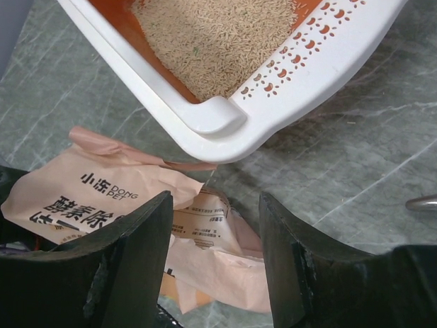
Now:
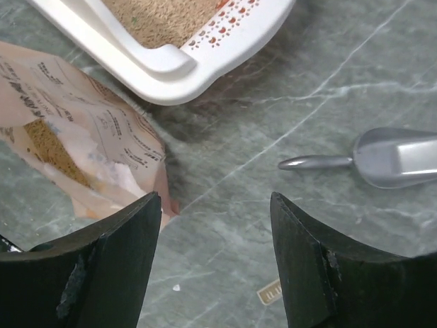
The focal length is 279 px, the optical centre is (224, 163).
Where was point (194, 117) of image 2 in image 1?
[288, 140]
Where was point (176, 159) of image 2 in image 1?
[269, 191]
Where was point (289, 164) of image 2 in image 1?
[423, 204]
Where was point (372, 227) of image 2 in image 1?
out of view
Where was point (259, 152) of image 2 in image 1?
[375, 181]
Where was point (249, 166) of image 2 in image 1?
[362, 198]
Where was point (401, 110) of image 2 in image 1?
out of view
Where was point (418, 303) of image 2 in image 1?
on the gripper
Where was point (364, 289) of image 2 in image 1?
on the gripper
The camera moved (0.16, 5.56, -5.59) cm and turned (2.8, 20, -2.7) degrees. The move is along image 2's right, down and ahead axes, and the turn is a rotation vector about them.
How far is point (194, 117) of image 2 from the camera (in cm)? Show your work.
In image 1: (288, 140)
Lens distortion: small
With the camera's turn undone = (288, 140) rotated by (-2.8, -20, 2.7) degrees = (190, 155)
Shift in y = 155 − 117 = 38 px
Pixels from centre = 155 − 163 = -8 px
Depth = (focal length × move down − pixels from centre × move ahead) / shift = (279 × 5.56 − (-8) × (-5.59)) / 38 = (1551.24 − 44.72) / 38 = 1506.52 / 38 = 39.6 cm
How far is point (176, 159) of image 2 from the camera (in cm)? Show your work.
In image 1: (269, 191)
Lens distortion: small
With the camera's turn undone = (269, 191) rotated by (-2.8, -20, 2.7) degrees = (169, 205)
Shift in y = 205 − 159 = 46 px
Pixels from centre = 205 − 163 = 42 px
Depth = (focal length × move down − pixels from centre × move ahead) / shift = (279 × 5.56 − 42 × (-5.59)) / 46 = (1551.24 − (-234.78)) / 46 = 1786.02 / 46 = 38.8 cm
